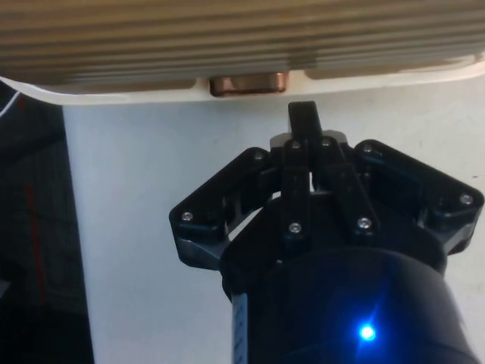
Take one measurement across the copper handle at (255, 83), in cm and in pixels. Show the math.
Real span ≈ 4.4 cm
Edges: (209, 87), (286, 81)
Apparent span = √((286 − 209)² + (87 − 81)²) = 77 px
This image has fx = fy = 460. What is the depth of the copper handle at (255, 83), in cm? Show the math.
Distance = focal length × real span / apparent span = 460 × 4.4 / 77 = 26.3 cm
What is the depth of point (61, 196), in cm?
139.3
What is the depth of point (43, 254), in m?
1.48
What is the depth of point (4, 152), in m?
0.66
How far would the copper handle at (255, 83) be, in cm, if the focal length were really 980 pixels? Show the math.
Distance = focal length × real span / apparent span = 980 × 4.4 / 77 = 56.0 cm
